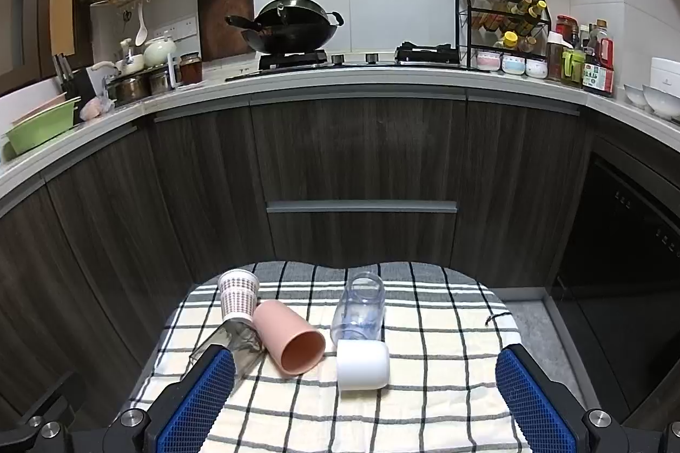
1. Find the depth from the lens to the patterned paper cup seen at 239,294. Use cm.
about 50 cm
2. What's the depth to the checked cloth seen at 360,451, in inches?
about 14 in
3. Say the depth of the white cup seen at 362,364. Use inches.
about 16 in
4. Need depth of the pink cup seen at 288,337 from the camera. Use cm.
about 42 cm
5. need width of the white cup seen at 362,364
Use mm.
about 66 mm
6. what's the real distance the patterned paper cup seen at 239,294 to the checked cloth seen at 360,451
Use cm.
about 30 cm
